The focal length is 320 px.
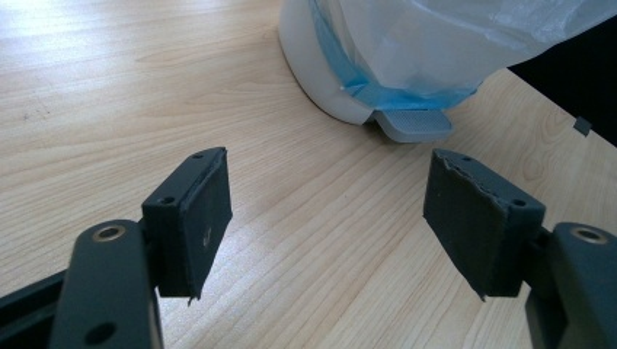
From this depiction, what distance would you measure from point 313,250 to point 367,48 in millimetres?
133

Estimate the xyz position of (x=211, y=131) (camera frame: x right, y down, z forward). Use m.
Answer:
(-0.069, -0.031, 0.226)

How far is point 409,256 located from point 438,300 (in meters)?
0.032

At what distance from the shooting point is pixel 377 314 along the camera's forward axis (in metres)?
0.185

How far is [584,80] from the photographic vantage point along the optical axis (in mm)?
567

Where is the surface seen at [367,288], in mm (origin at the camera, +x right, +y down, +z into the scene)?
(36, 70, 193)

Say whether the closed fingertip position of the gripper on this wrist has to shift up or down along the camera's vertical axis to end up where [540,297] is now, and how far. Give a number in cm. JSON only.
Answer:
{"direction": "down", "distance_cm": 3.2}

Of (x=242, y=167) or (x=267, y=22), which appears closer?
(x=242, y=167)

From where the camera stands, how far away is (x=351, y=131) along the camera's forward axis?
27.4 centimetres

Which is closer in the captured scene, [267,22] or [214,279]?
[214,279]

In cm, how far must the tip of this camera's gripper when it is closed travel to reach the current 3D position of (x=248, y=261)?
9.8

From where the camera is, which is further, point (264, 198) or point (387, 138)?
point (387, 138)

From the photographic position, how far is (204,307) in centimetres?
15.9

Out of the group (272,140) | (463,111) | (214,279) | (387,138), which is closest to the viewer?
(214,279)

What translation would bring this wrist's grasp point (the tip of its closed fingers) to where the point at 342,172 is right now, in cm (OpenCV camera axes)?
(2.2, 0.3, 13.6)

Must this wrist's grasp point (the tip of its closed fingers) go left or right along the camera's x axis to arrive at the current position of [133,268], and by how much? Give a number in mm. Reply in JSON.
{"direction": "left", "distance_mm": 38}

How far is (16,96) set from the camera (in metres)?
0.193

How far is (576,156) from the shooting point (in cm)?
38.4

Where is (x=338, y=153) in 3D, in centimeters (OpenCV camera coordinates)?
(2.4, -1.7, 25.4)

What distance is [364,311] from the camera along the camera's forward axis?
0.602 ft

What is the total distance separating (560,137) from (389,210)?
323 mm

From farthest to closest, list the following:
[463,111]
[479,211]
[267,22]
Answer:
[463,111] > [267,22] > [479,211]

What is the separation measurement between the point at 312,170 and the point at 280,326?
0.359 feet

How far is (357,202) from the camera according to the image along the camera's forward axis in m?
0.230

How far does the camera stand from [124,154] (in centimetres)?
19.4

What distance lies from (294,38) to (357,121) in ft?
0.307

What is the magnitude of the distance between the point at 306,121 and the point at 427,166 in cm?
11.5
